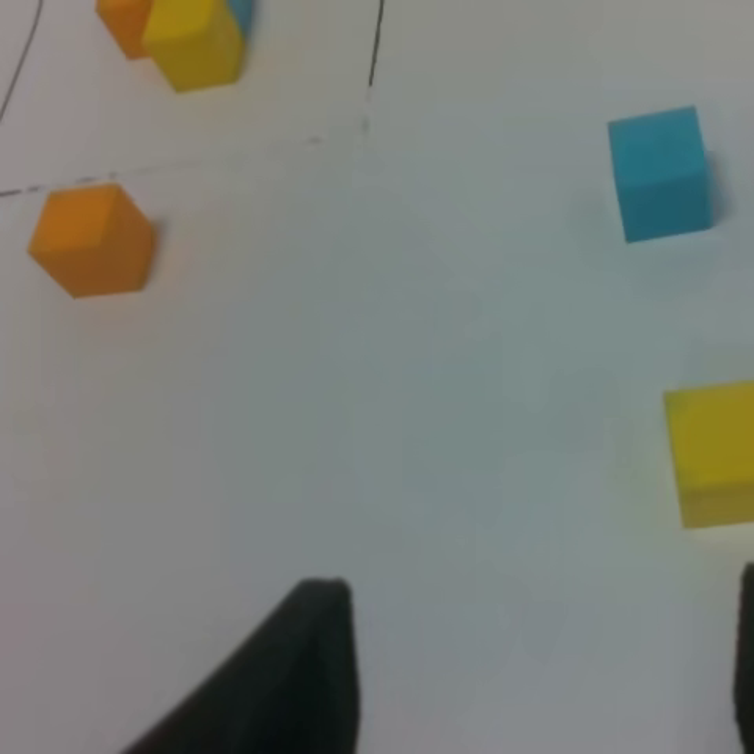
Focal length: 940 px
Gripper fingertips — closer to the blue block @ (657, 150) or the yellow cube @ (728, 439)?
the yellow cube
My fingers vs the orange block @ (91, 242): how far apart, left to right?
left: 199 mm
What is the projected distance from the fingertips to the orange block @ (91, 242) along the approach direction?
352 mm
